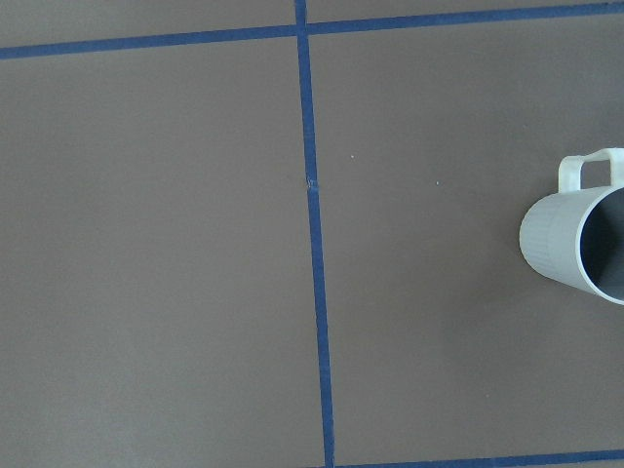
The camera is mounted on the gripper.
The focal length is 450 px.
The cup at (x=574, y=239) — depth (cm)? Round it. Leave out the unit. 31
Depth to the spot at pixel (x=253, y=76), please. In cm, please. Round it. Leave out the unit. 40
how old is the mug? Can't tell the mug's age from a photo.
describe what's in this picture A white mug lies on its side at the right edge of the view, on a plain grey-brown surface divided by blue lines.
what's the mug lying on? a grey surface with blue lines
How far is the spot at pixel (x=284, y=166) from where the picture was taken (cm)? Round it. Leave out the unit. 40
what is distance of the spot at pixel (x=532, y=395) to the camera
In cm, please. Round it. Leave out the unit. 41
